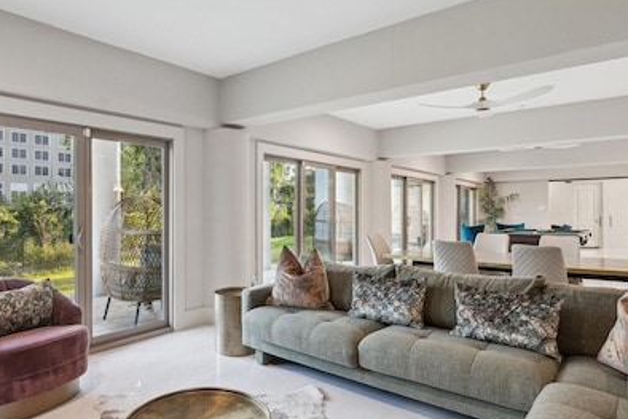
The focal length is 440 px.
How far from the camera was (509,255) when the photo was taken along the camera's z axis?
5864mm

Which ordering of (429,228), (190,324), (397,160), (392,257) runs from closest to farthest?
1. (190,324)
2. (392,257)
3. (397,160)
4. (429,228)

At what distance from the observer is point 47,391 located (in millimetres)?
2594

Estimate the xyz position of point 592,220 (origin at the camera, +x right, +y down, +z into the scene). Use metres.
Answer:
(6.96, 0.37, 12.05)

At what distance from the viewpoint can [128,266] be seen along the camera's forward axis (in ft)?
14.2

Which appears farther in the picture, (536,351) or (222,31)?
(222,31)

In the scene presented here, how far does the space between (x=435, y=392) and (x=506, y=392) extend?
0.42m

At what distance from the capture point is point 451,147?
763 cm

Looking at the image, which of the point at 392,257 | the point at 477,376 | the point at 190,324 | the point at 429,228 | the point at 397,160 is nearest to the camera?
the point at 477,376

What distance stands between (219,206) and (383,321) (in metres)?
2.42

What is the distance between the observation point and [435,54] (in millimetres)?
3659

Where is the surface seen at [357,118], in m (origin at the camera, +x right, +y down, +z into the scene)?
(0.65, -1.38, 7.22)

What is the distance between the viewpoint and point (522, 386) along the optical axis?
2.36m

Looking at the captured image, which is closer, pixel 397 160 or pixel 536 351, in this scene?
pixel 536 351

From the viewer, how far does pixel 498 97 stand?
6099 millimetres

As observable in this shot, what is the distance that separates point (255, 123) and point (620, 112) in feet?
15.5

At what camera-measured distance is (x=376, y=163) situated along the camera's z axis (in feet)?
26.4

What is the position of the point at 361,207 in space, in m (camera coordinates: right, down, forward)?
(0.77, 0.01, 7.67)

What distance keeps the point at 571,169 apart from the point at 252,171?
8898 millimetres

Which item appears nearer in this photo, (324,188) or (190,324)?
(190,324)

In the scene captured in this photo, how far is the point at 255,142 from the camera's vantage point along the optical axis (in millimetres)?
5545

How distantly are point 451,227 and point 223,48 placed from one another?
302 inches

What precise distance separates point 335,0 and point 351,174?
4.33 meters
